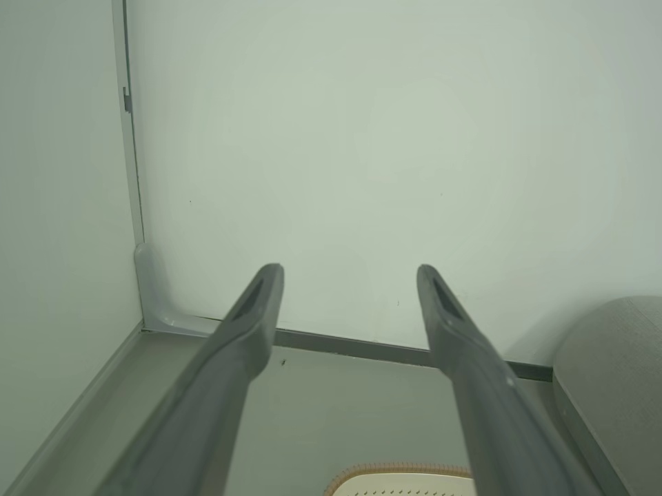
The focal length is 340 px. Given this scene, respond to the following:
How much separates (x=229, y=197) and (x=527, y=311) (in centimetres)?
66.4

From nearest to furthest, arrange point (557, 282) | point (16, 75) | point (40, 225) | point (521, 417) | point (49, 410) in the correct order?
point (521, 417) < point (16, 75) < point (40, 225) < point (49, 410) < point (557, 282)

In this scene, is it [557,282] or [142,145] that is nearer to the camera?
[142,145]

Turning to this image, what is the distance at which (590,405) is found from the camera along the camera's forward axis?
0.574m

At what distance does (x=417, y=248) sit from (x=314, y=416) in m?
0.384

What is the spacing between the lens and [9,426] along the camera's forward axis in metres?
0.392

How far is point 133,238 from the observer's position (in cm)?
61.1

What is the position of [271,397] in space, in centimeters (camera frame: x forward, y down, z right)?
(65.4, 29.9, -11.8)

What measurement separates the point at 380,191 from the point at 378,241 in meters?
0.099

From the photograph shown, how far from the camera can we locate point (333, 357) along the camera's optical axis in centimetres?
77.1

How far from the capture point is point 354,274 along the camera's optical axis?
685 mm

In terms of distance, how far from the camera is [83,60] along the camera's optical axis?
0.428 m

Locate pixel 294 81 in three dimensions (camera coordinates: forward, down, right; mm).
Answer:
(527, -256, -56)

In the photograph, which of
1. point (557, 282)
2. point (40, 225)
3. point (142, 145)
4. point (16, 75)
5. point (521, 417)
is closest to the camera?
point (521, 417)

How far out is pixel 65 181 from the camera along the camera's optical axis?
1.422ft

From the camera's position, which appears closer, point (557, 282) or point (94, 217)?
point (94, 217)

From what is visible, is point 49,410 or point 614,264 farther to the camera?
point 614,264

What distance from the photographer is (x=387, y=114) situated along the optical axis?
21.40 inches

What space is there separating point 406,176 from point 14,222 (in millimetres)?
536

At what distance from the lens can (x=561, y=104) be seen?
0.518 metres

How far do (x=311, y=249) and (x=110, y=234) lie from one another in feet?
1.104

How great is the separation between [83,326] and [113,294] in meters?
0.077

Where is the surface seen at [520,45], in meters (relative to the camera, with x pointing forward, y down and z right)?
(0.485, -0.302, 0.281)
